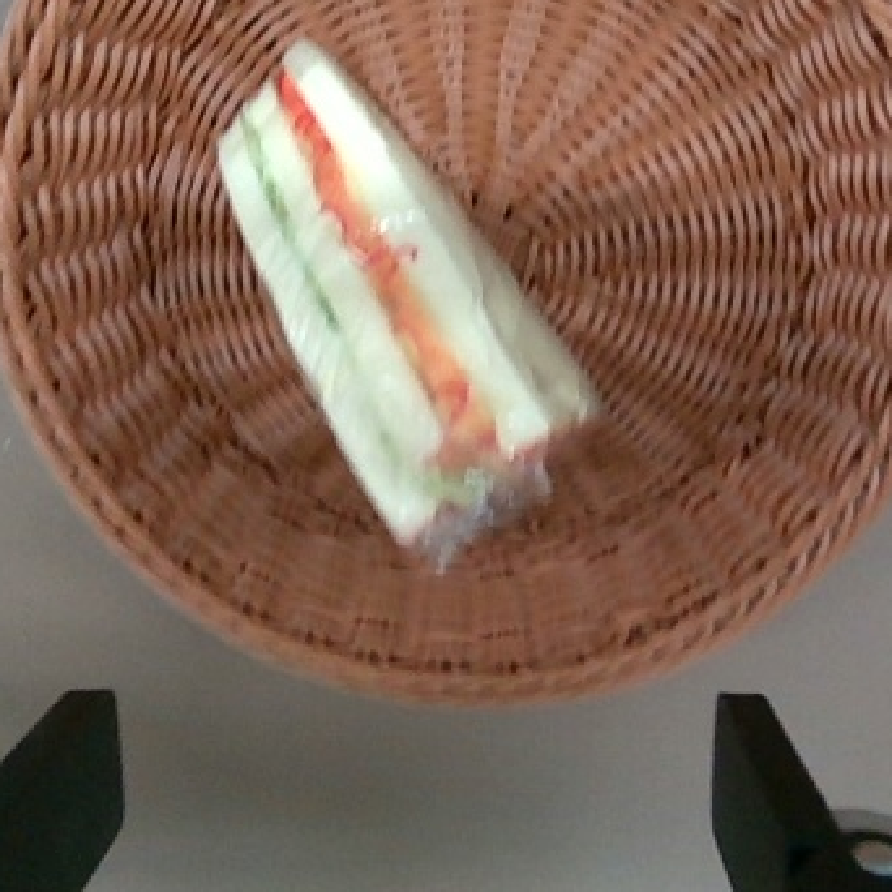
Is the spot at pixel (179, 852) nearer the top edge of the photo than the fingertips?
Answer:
no
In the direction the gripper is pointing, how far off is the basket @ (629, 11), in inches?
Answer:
~6.7 in
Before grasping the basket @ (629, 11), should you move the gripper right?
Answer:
yes
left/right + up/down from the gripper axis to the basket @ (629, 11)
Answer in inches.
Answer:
2.1 in to the right, then 5.5 in up
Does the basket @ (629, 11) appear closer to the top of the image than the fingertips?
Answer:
yes
